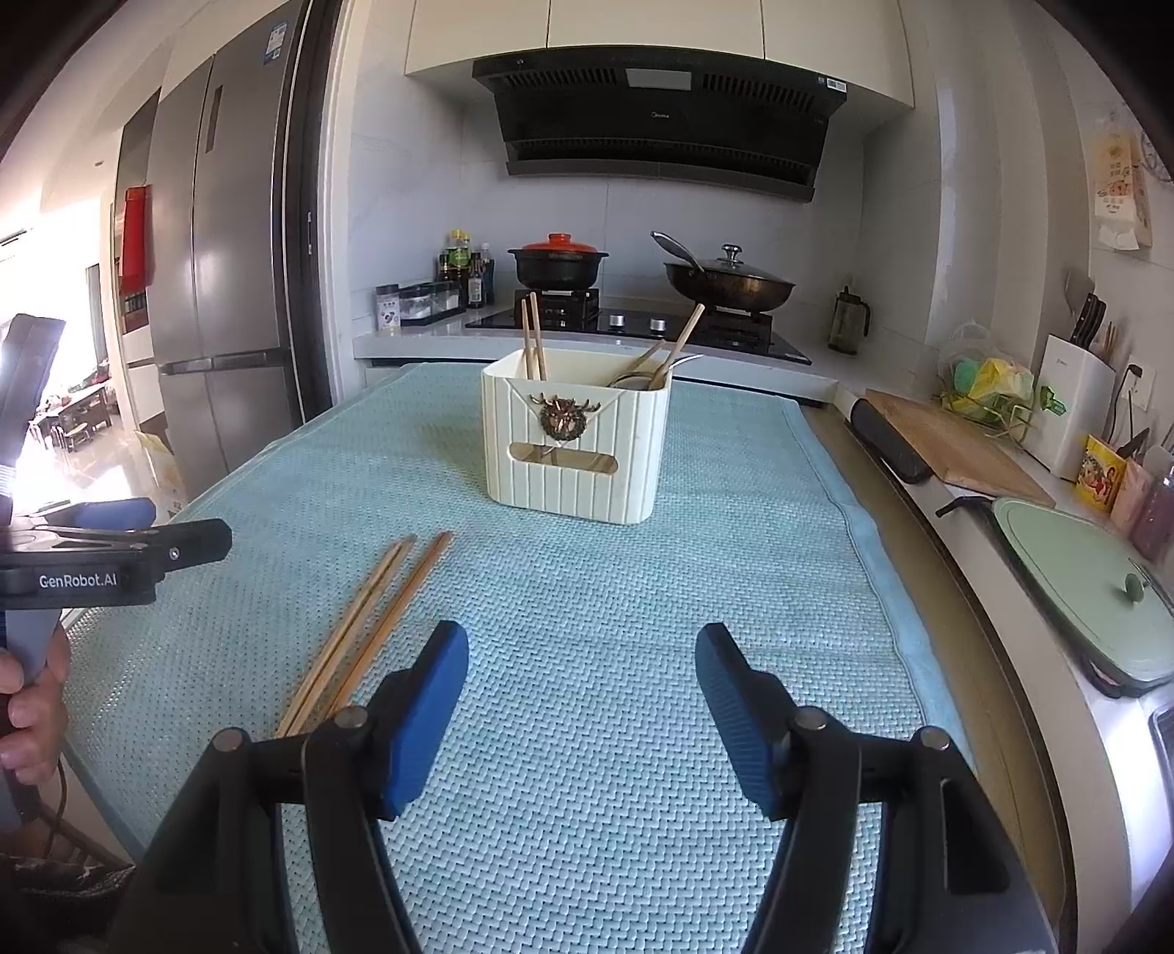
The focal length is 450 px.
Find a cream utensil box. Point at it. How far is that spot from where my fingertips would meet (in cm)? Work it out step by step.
Where the fingertips would meet: pixel (583, 632), depth ≈ 12.9 cm
Cream utensil box: pixel (572, 445), depth ≈ 37.3 cm
Forward = object depth - fingertip depth = 37.3 - 12.9 = 24.4 cm
Right of the fingertips ≈ -0.7 cm
Down from the fingertips ≈ -8.8 cm
Straight-line distance = sqrt(forward^2 + right^2 + down^2) = sqrt(24.4^2 + (-0.7)^2 + (-8.8)^2) = 25.9 cm
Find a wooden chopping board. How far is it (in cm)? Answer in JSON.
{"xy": [955, 448], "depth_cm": 42.3}
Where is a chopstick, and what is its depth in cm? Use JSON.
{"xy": [368, 594], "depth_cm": 30.9}
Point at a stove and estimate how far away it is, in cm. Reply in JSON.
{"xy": [743, 332], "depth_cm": 92.4}
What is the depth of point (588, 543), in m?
0.380
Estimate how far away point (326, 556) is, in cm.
34.4
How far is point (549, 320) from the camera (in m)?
0.999
